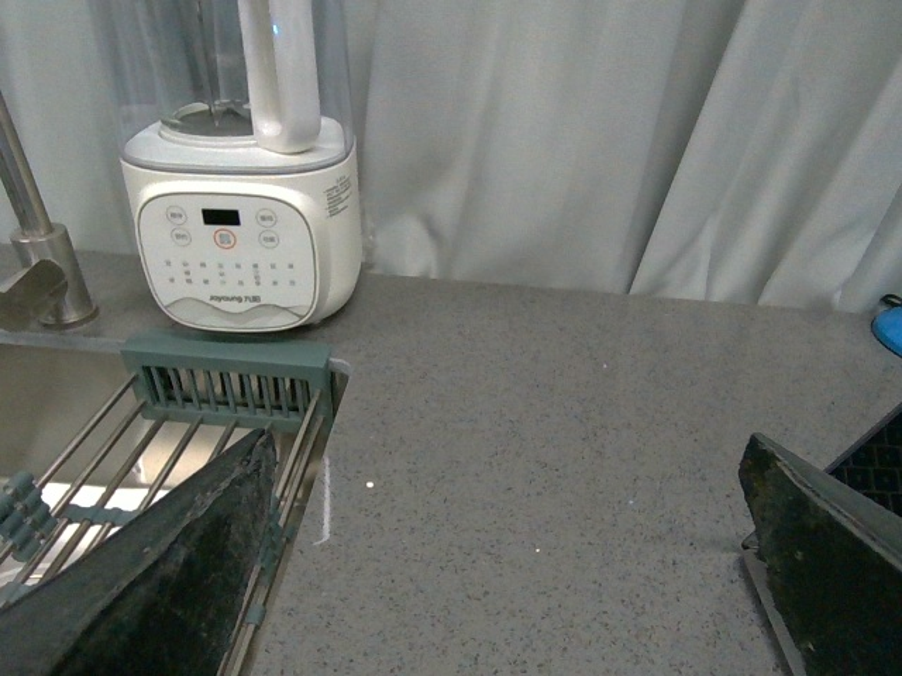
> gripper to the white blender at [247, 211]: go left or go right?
Left.
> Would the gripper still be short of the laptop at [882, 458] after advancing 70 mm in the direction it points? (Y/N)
Y.
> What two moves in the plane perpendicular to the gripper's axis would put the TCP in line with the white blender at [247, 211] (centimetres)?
Left 17.6 cm, down 6.7 cm.
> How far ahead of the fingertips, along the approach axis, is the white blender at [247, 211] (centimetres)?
Roughly 37.4 cm.
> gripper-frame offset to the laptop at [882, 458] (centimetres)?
Right 21.0 cm, down 12.4 cm, forward 13.8 cm.
